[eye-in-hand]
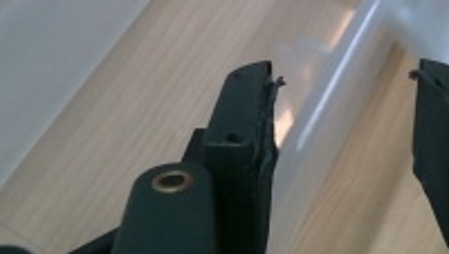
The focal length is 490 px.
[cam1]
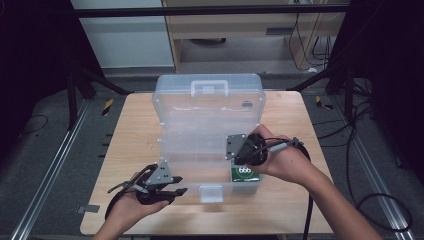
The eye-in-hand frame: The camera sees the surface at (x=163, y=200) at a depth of 6.8 centimeters.
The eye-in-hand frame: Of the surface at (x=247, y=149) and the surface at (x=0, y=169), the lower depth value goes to the surface at (x=247, y=149).
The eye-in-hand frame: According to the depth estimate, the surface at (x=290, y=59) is 23.4 centimeters from the camera.
